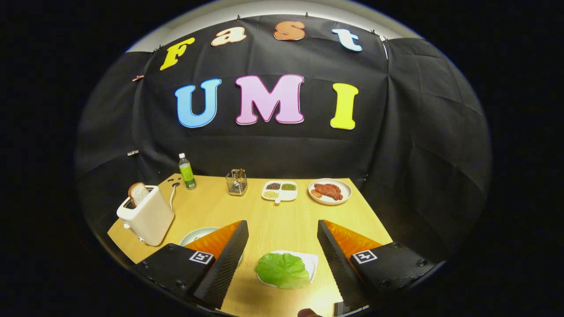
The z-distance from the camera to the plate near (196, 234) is 34.2cm.
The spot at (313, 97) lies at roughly 68.3cm from the camera.
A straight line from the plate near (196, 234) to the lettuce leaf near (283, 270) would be 29.4cm long.
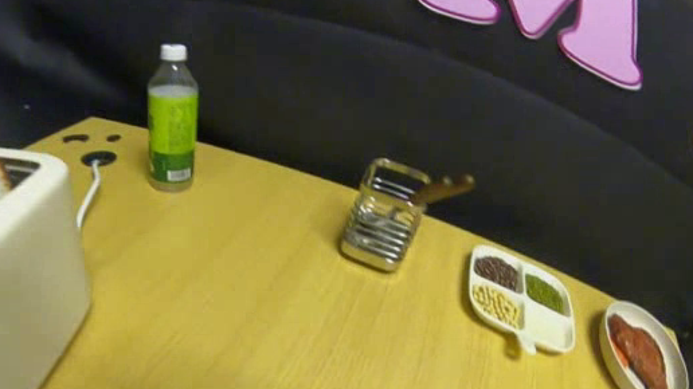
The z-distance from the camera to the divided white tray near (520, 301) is 49.5cm.
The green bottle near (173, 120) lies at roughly 49.8cm from the camera.
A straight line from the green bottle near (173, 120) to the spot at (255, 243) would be 19.8cm long.
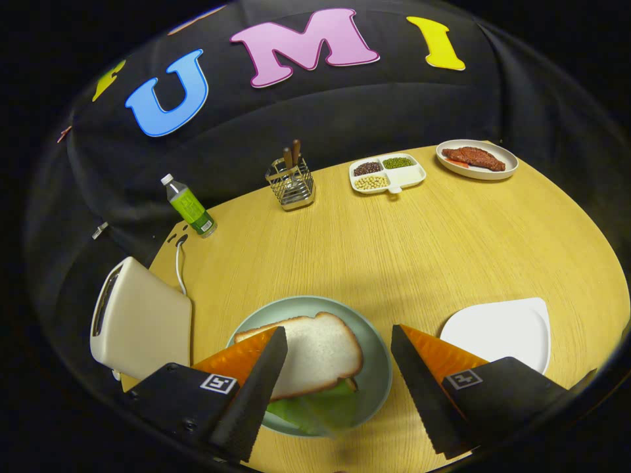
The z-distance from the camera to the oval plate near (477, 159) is 33.6cm.
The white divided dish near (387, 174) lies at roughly 41.3cm from the camera.
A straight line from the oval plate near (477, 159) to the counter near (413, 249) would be 30.1cm long.
